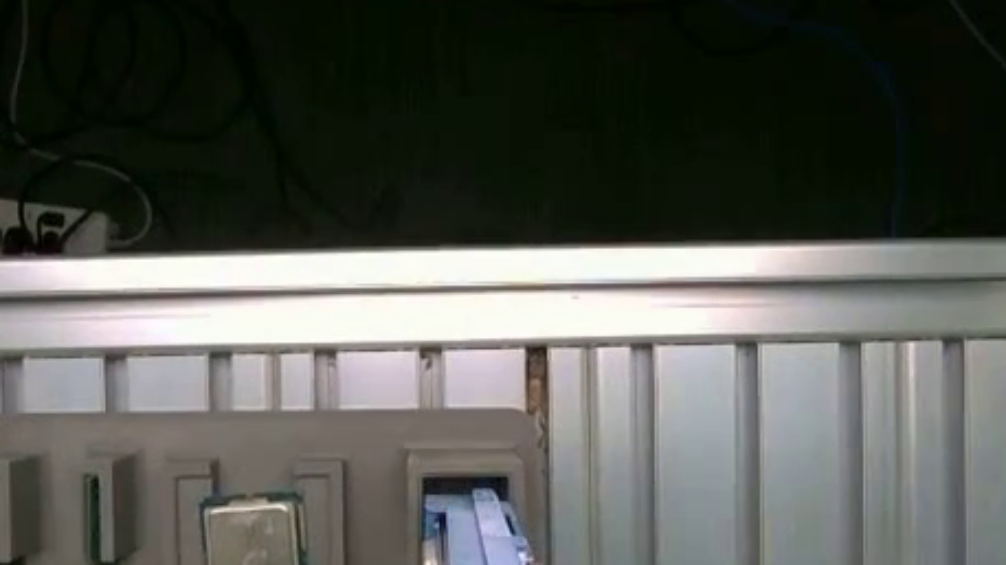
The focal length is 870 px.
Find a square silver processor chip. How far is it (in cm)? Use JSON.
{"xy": [251, 530], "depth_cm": 31.0}
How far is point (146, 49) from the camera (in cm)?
116.1
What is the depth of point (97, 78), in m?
1.162
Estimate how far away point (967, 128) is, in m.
1.169
